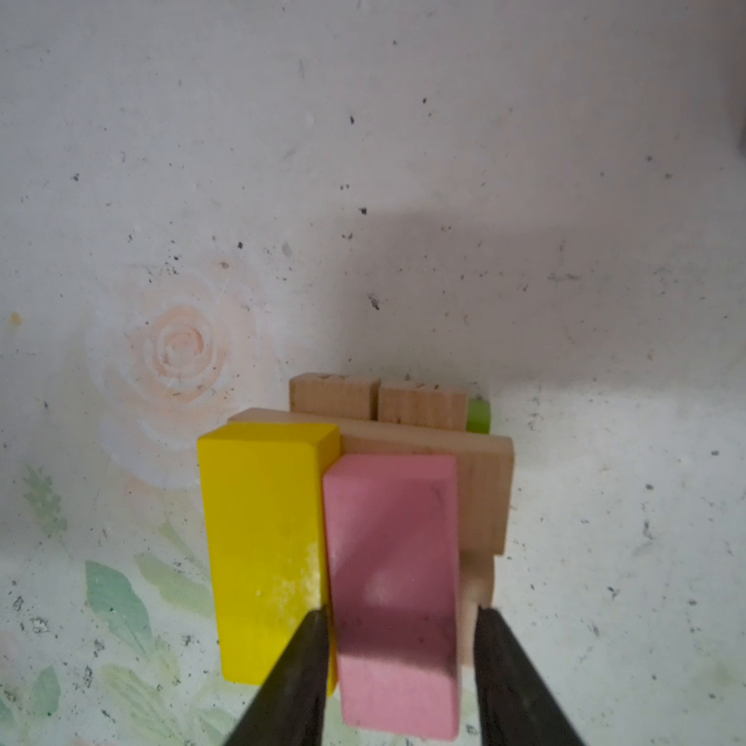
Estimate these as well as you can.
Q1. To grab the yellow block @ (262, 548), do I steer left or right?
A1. left

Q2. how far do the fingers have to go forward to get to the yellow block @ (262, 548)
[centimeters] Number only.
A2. 1.0

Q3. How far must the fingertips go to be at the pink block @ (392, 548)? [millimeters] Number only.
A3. 20

